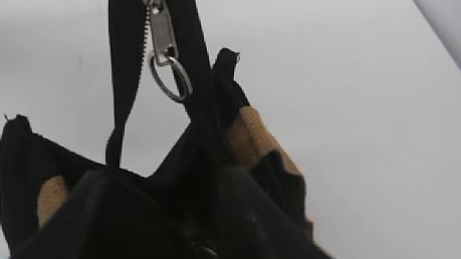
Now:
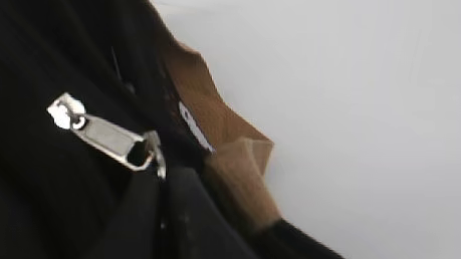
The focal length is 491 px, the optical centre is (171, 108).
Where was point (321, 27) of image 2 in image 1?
[415, 210]
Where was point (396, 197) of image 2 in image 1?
out of view
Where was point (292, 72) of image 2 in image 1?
[387, 250]
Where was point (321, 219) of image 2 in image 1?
out of view
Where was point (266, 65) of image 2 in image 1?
[363, 238]
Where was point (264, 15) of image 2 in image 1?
[362, 188]
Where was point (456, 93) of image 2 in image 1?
out of view
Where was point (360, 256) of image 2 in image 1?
out of view
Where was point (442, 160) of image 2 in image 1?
out of view
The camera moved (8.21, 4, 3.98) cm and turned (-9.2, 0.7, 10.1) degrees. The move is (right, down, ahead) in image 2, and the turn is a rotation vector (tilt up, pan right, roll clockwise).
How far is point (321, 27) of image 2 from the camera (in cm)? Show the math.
In image 1: (415, 210)
Lens distortion: small
Corrected for the turn = (415, 210) rotated by (9.2, -0.7, -10.1) degrees = (411, 87)
Parallax in x = 411 - 321 = 90 px
Pixels from centre = 411 - 171 = 240 px
Depth = (focal length · move right - pixels from centre · move ahead) / parallax = (491 · 8.21 - 240 · 3.98) / 90 = (4031.11 - 955.2) / 90 = 3075.91 / 90 = 34.2 cm
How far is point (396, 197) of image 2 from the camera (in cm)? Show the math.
In image 1: out of view, so can't triangulate
Estimated depth ≈ 29.7 cm
